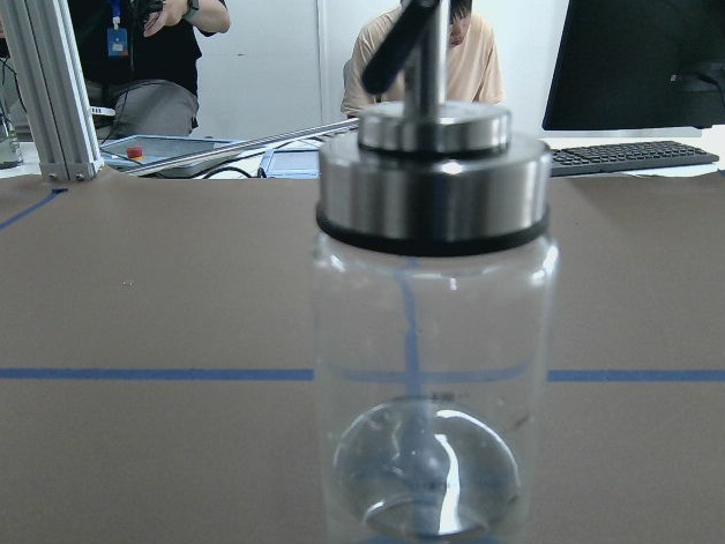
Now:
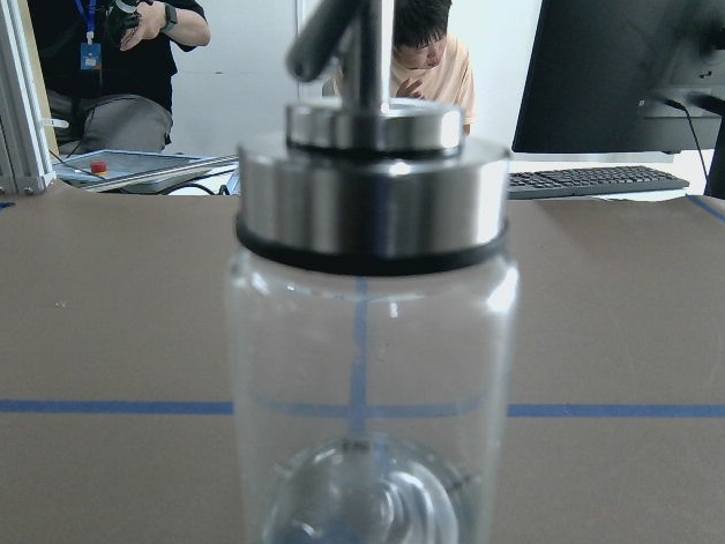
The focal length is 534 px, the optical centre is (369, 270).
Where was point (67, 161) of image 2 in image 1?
[103, 146]
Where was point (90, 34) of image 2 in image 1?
[116, 19]
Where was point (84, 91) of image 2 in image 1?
[113, 77]
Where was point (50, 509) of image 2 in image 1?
[151, 461]
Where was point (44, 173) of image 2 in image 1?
[93, 160]
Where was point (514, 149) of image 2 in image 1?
[543, 128]
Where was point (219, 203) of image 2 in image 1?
[261, 186]
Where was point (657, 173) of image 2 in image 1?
[686, 148]
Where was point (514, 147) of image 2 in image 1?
[543, 125]
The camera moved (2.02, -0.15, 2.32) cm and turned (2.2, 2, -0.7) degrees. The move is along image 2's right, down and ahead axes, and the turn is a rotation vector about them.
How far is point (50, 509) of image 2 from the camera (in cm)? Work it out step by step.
In image 1: (151, 461)
Lens distortion: small
Corrected for the turn = (151, 461) rotated by (-2.2, -2, 0.7) degrees = (123, 485)
Parallax in x = 123 - 50 = 73 px
Pixels from centre = 123 - 369 = -246 px
Depth = (focal length * move right - pixels from centre * move ahead) / parallax = (534 * 2.02 - (-246) * 2.32) / 73 = (1078.68 - (-570.72)) / 73 = 1649.4 / 73 = 22.6 cm
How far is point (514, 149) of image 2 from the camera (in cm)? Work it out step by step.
In image 1: (543, 128)
Lens distortion: small
Corrected for the turn = (543, 128) rotated by (-2.2, -2, 0.7) degrees = (523, 153)
Parallax in x = 523 - 514 = 9 px, too small to triangulate
Estimated depth ≈ 75.2 cm
